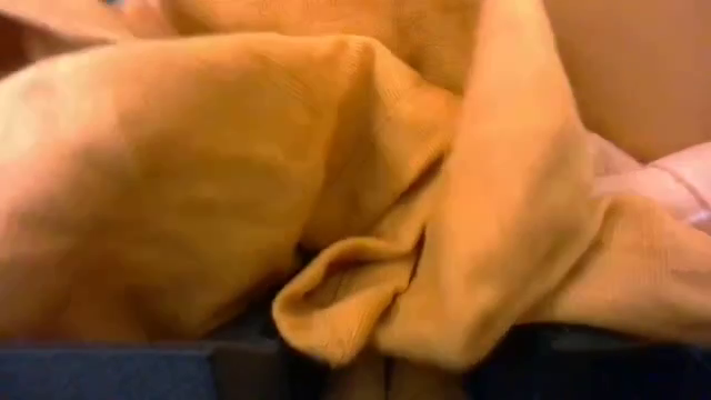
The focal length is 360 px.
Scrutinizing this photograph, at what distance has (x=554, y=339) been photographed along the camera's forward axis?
0.058 meters

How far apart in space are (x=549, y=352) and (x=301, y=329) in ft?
0.132

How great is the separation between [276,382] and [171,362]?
0.063 feet

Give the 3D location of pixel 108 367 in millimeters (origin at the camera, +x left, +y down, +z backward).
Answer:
(25, 16, -36)

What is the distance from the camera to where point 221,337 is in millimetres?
61

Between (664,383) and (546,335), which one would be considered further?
(546,335)

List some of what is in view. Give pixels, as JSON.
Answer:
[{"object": "salmon pink towel", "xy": [667, 177]}, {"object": "mustard-orange towel", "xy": [256, 167]}]

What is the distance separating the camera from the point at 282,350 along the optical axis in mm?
55

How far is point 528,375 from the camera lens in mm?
61

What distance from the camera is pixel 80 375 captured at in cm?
3.6

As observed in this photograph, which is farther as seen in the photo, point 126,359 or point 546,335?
point 546,335

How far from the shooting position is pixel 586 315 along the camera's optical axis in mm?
60

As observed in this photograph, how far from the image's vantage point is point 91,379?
36 mm

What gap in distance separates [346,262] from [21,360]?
0.048m

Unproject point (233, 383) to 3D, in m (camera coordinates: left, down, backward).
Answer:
(0.013, 0.019, -0.038)

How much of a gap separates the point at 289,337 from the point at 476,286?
3.2 centimetres

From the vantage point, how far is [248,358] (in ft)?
0.135
